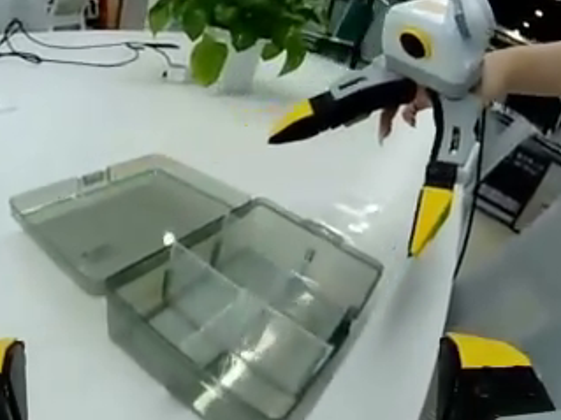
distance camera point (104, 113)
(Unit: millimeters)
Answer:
About 466 millimeters
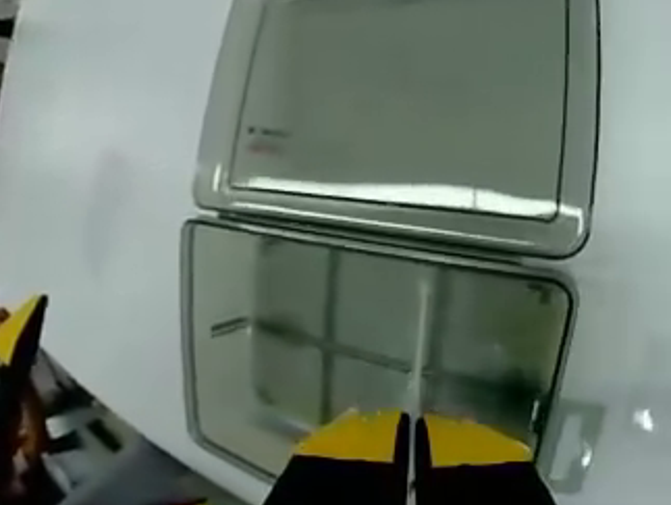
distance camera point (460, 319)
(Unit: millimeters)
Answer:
About 173 millimeters
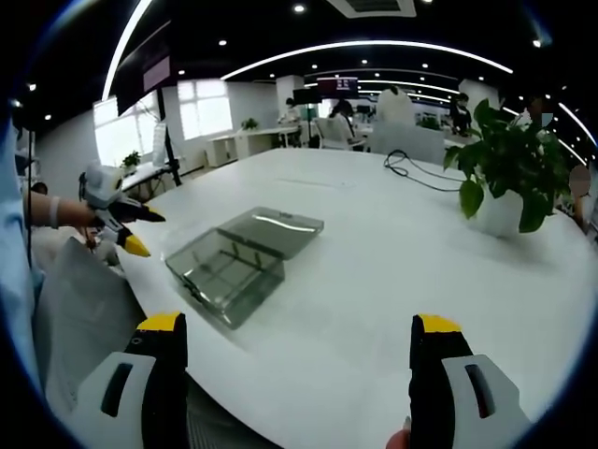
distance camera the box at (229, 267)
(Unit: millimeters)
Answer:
About 309 millimeters
